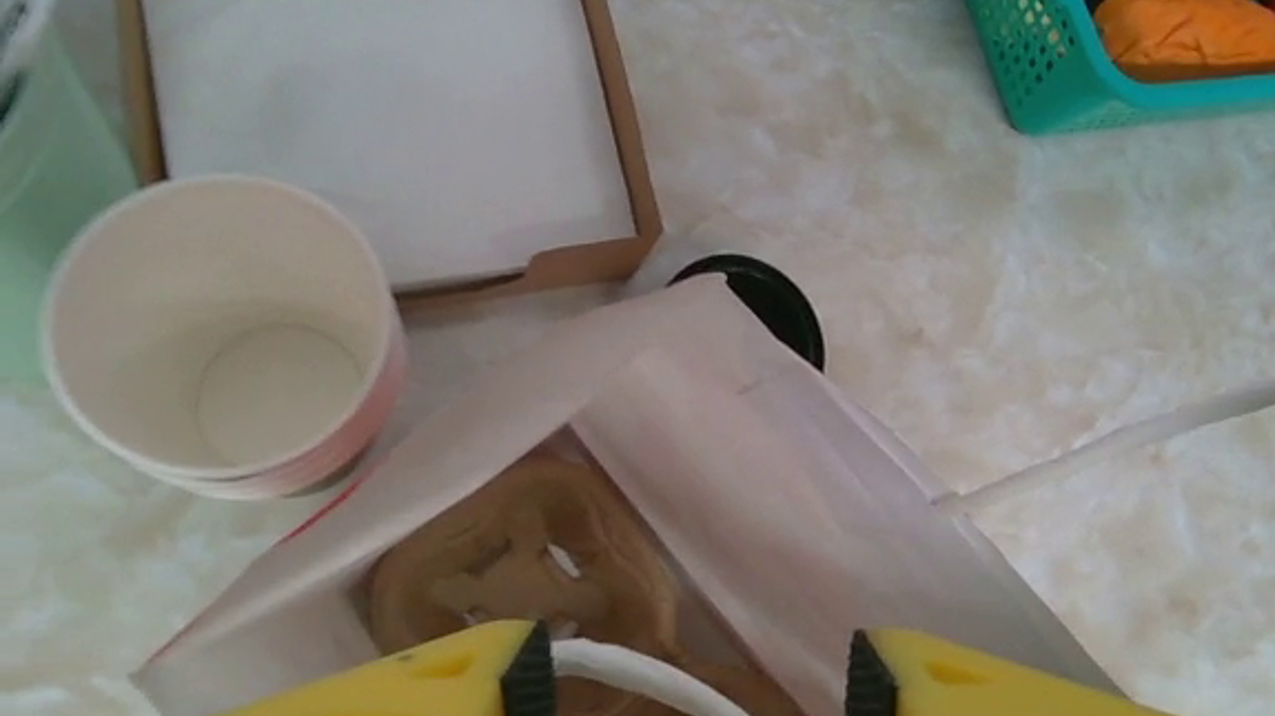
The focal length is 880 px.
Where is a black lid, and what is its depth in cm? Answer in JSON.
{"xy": [766, 291], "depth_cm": 43.3}
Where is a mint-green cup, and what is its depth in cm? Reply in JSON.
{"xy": [67, 169], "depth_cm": 27.2}
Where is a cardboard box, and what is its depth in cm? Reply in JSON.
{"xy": [604, 262], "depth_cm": 41.5}
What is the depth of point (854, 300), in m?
0.485
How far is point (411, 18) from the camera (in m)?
0.419
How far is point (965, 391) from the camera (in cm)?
48.9
